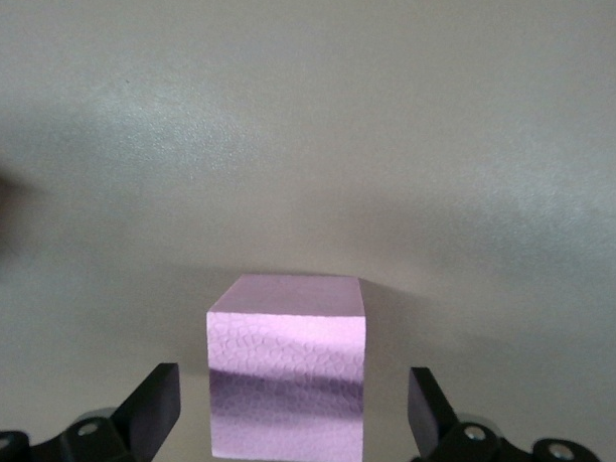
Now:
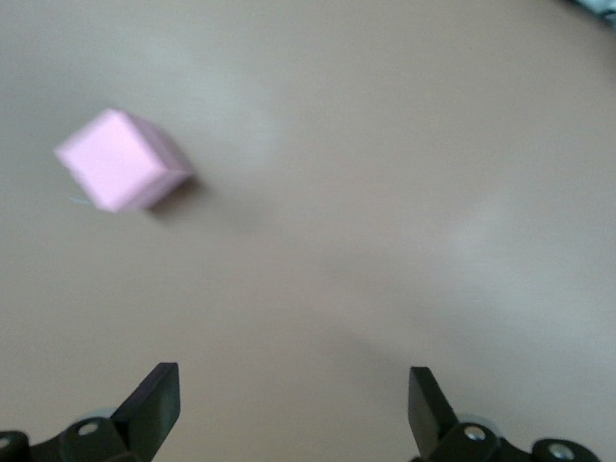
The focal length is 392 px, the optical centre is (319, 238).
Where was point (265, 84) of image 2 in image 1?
out of view
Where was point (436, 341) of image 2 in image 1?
[525, 314]
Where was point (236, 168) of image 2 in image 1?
[55, 136]
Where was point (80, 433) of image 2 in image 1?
on the gripper
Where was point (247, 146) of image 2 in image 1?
[57, 89]
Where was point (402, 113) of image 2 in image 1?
out of view
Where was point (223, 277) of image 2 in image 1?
[115, 330]
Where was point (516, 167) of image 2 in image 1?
out of view
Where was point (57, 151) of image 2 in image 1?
out of view
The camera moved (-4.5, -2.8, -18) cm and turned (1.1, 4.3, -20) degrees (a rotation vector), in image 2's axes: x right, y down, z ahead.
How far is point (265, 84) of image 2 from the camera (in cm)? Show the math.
Same point in image 1: out of view, so can't triangulate
Depth ≈ 36.0 cm
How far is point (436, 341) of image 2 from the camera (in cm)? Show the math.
Same point in image 1: (525, 314)
Lens distortion: small
With the camera's turn undone = (525, 314) rotated by (-1.1, -4.3, 20) degrees = (452, 378)
Disparity in y = 378 - 341 = 37 px
Pixels from centre = 378 - 238 = 140 px
Depth = (focal length × move down - pixels from centre × move ahead) / disparity = (392 × (-2.8) - 140 × (-18)) / 37 = (-1097.6 - (-2520)) / 37 = 1422.4 / 37 = 38.4 cm
